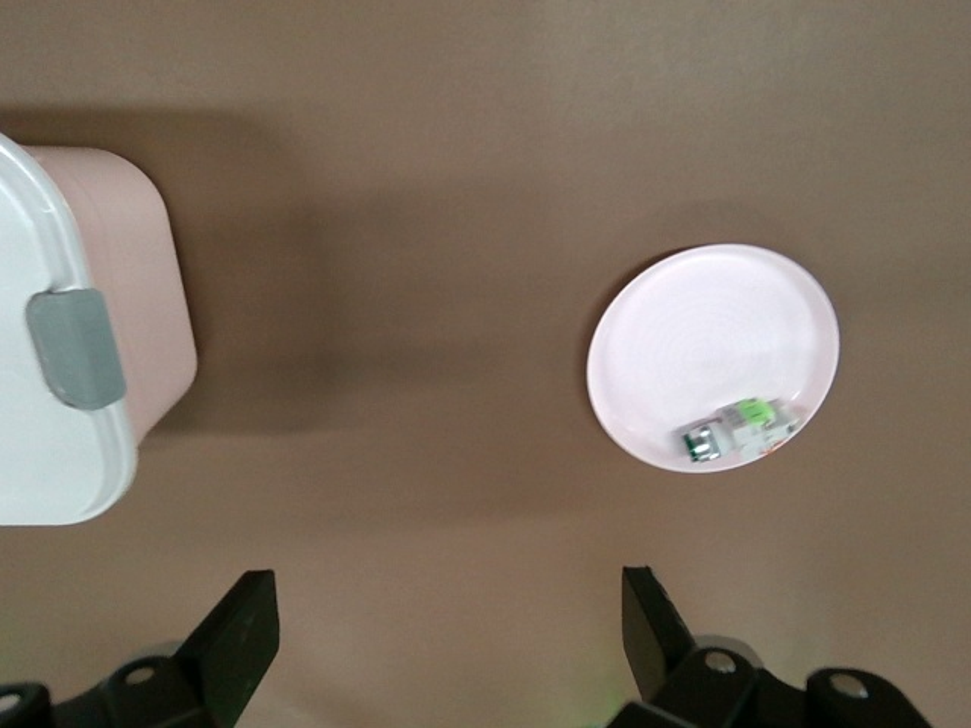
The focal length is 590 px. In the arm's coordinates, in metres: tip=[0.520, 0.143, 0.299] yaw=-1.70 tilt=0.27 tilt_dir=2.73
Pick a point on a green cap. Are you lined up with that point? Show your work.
Green cap: pixel (741, 428)
Where the gripper would land: (501, 296)
Gap right in the picture ≈ 0.182 m
Gap up in the picture ≈ -0.091 m
Picture right, in the arm's axes = (cos(yaw), sin(yaw)) = (cos(-1.70), sin(-1.70)) = (-0.129, -0.992)
Picture up, in the arm's axes = (-sin(yaw), cos(yaw)) = (0.992, -0.129)
Move = gap right × picture right + gap up × picture up = 0.182 × (-0.129, -0.992) + (-0.091) × (0.992, -0.129) = (-0.114, -0.169) m
New position = tip + move = (0.520, 0.143) + (-0.114, -0.169) = (0.406, -0.026) m
Length of the move = √((-0.114)² + (-0.169)²) = 0.204 m
Lined up (within 0.02 m)? 0.204 ≥ 0.02, so no
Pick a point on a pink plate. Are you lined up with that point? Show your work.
Pink plate: pixel (713, 326)
Where the gripper would land: (501, 296)
Gap right in the picture ≈ 0.161 m
Gap up in the picture ≈ -0.021 m
Picture right, in the arm's axes = (cos(yaw), sin(yaw)) = (cos(-1.70), sin(-1.70)) = (-0.129, -0.992)
Picture up, in the arm's axes = (-sin(yaw), cos(yaw)) = (0.992, -0.129)
Move = gap right × picture right + gap up × picture up = 0.161 × (-0.129, -0.992) + (-0.021) × (0.992, -0.129) = (-0.042, -0.157) m
New position = tip + move = (0.520, 0.143) + (-0.042, -0.157) = (0.478, -0.014) m
Length of the move = √((-0.042)² + (-0.157)²) = 0.163 m
Lined up (within 0.02 m)? 0.163 ≥ 0.02, so no
